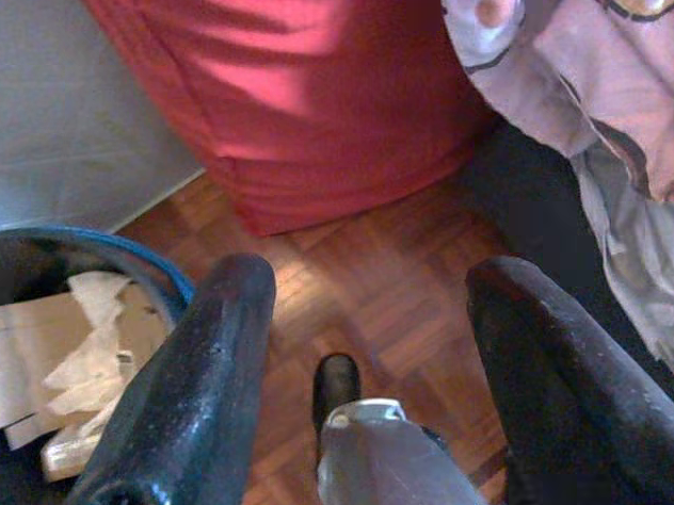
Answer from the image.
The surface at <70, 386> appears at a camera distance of 52 centimetres.
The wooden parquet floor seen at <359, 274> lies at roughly 69 centimetres from the camera.
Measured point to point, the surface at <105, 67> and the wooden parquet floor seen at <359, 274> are 44 centimetres apart.
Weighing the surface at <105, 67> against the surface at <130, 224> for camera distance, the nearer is the surface at <105, 67>.
